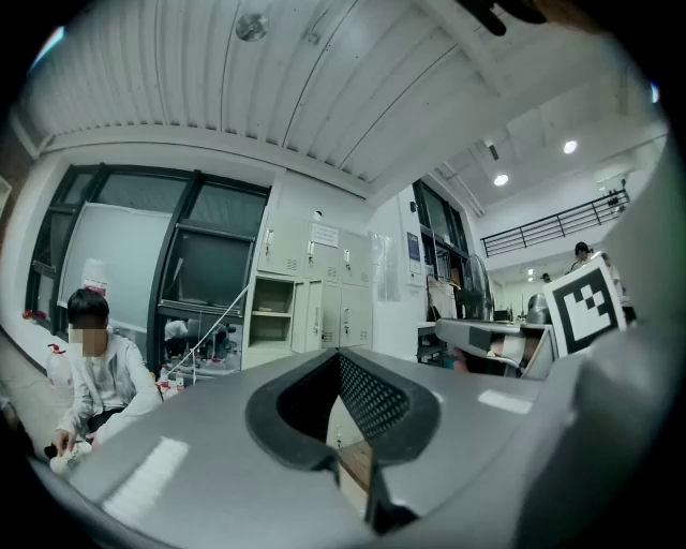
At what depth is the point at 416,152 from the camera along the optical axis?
4.410ft

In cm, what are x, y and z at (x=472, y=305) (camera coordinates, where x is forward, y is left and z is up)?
(128.4, -125.7, -30.6)

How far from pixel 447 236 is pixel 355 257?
3.919 metres

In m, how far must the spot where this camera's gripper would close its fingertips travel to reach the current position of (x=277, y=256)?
0.962

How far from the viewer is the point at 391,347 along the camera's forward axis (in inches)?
49.14

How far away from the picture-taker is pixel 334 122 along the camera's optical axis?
125.4 centimetres

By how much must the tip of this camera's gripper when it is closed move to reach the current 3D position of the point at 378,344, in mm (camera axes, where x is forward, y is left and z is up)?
(1085, -292, -512)

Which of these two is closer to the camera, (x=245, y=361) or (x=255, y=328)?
(x=245, y=361)

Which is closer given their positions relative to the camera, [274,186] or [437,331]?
[437,331]

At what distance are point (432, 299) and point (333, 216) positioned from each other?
1.960 meters

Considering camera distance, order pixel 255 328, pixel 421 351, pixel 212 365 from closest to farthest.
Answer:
pixel 255 328 → pixel 212 365 → pixel 421 351

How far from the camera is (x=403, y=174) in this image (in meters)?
1.547

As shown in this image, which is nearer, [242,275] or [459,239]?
[242,275]

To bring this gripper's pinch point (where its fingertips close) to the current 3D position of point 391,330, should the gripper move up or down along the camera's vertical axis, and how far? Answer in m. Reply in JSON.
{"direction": "down", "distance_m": 0.431}

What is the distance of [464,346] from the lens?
13.5cm

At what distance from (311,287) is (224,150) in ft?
5.746

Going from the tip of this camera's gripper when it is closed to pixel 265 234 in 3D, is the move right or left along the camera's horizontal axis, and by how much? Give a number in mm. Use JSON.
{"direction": "left", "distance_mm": 483}

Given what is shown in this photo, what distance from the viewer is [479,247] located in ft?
16.532

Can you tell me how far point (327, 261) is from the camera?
3.761ft

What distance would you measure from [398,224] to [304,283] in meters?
2.013

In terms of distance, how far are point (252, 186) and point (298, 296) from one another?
5.292 feet

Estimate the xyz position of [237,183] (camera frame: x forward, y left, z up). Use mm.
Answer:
(1595, 1234, 1069)

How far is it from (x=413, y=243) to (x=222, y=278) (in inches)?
104.55

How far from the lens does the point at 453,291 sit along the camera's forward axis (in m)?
2.540

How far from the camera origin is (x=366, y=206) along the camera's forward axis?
2120mm

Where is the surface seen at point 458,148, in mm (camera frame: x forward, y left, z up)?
(1080, -1092, 1162)

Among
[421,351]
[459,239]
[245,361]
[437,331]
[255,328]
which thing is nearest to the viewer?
[437,331]
